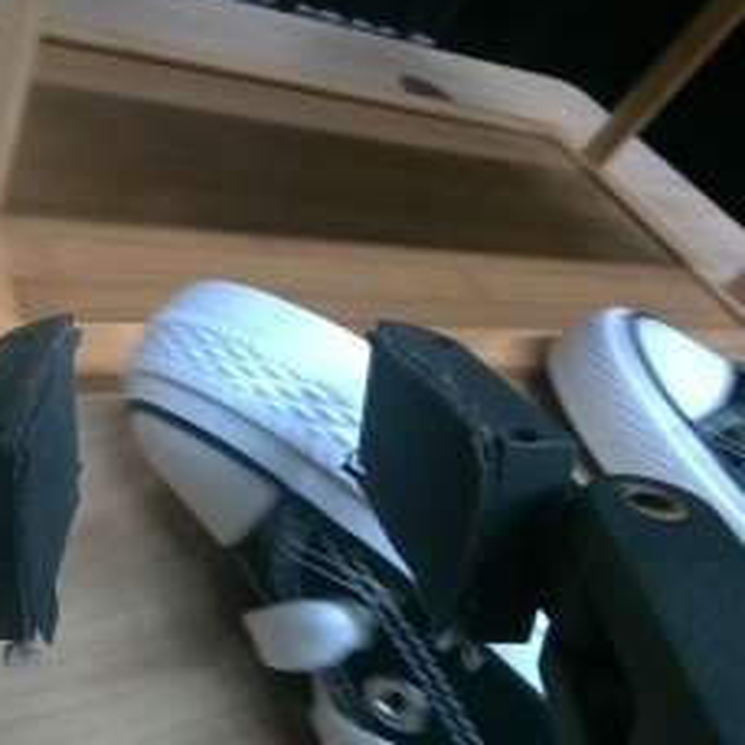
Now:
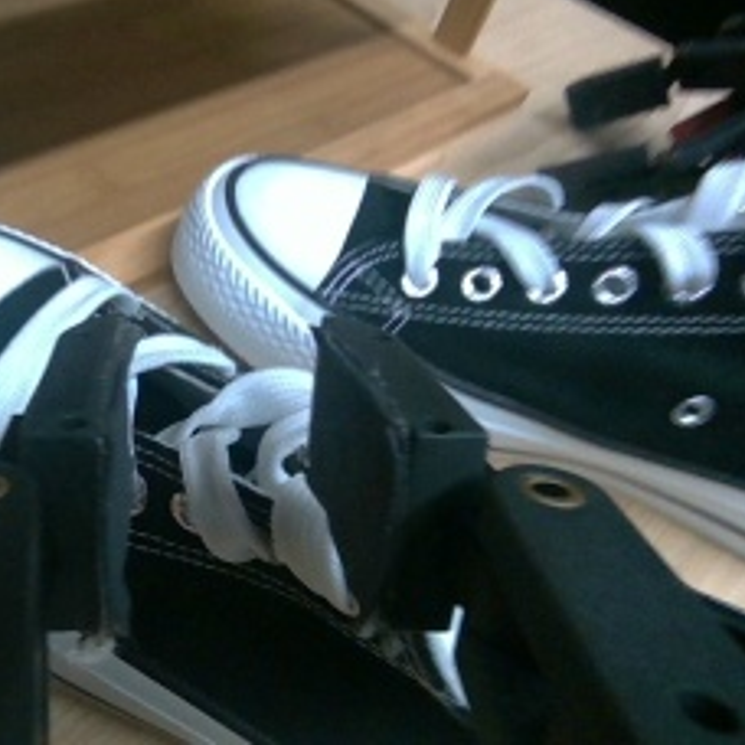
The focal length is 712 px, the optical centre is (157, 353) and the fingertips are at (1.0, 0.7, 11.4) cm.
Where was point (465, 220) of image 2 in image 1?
out of view
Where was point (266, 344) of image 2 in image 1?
[630, 447]
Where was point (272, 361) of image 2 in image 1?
[632, 463]
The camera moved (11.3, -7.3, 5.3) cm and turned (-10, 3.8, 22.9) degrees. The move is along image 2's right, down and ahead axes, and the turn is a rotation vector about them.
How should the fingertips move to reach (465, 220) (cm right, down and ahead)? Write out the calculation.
In image 1: out of view, so can't triangulate
Estimated depth: about 19.8 cm
Right of the camera = (x - centre x) * depth / focal length = (465 - 157) * 19.8 / 712 = 8.6 cm
Down from the camera = (y - centre y) * depth / focal length = (220 - 353) * 19.8 / 712 = -3.7 cm
From the fingertips = (right, down, depth) - fingertips = (8.6, -3.7, 19.8) - (1.0, 0.7, 11.4) = (7.6, -4.4, 8.4) cm
Would closing now pinch that exact spot? no
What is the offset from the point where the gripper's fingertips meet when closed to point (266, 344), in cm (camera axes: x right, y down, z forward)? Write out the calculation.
In image 1: (630, 447)
Lens distortion: small
With the camera's turn undone = (630, 447) rotated by (10, -3.8, -22.9) degrees = (547, 147)
Parallax in x = 547 - 266 = 281 px
Pixels from centre = 547 - 157 = 390 px
Depth = (focal length * move right - pixels from centre * move ahead) / parallax = (712 * 11.3 - 390 * 5.3) / 281 = (8045.6 - 2067) / 281 = 5978.6 / 281 = 21.3 cm
Right of the camera = (x - centre x) * depth / focal length = (266 - 157) * 21.3 / 712 = 3.3 cm
Down from the camera = (y - centre y) * depth / focal length = (344 - 353) * 21.3 / 712 = -0.3 cm
From the fingertips = (right, down, depth) - fingertips = (3.3, -0.3, 21.3) - (1.0, 0.7, 11.4) = (2.3, -1.0, 9.9) cm
Would closing now pinch that exact spot? no
